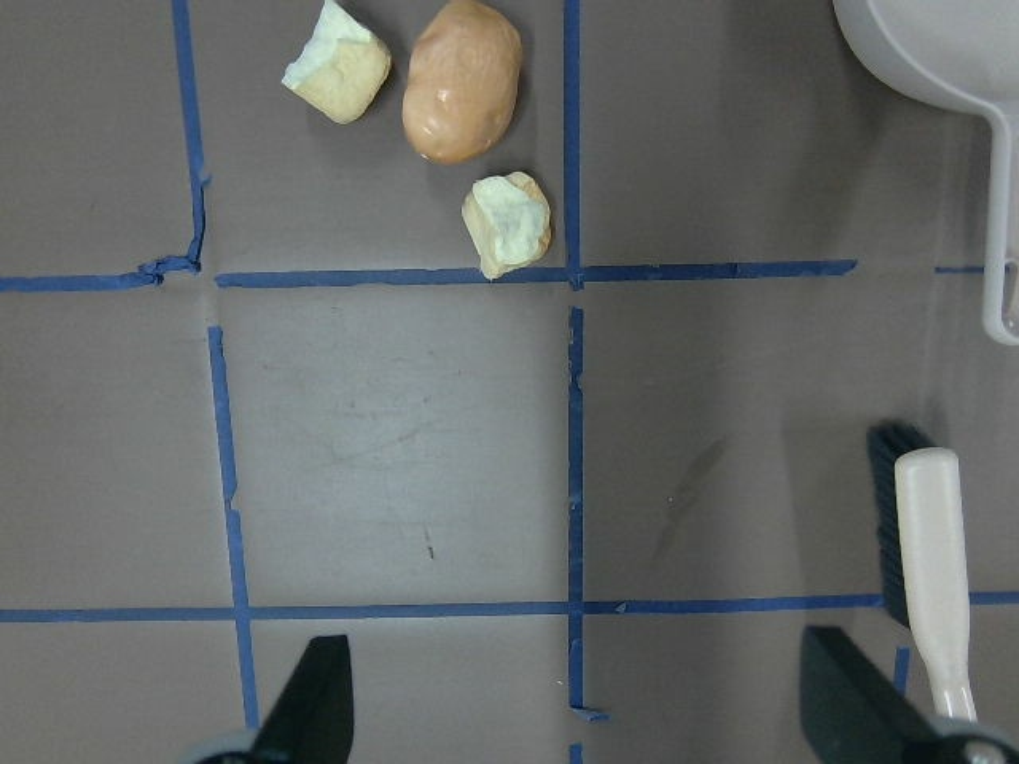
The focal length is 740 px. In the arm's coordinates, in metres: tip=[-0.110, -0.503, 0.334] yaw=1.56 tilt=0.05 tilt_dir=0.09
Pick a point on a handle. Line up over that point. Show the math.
Handle: pixel (929, 497)
Going straight down, the gripper lands at: (533, 388)
Error right in the picture ≈ 0.244 m
Error up in the picture ≈ -0.065 m
Picture right, in the arm's axes = (cos(yaw), sin(yaw)) = (cos(1.56), sin(1.56)) = (0.011, 1.000)
Picture up, in the arm's axes = (-sin(yaw), cos(yaw)) = (-1.000, 0.011)
Move = error right * picture right + error up * picture up = 0.244 * (0.011, 1.000) + (-0.065) * (-1.000, 0.011) = (0.068, 0.243) m
Goal = tip + move = (-0.110, -0.503) + (0.068, 0.243) = (-0.042, -0.260) m
Distance to move = sqrt(0.068^2 + 0.243^2) = 0.252 m
Lined up before moving (within 0.02 m)? 0.252 >= 0.02, so no
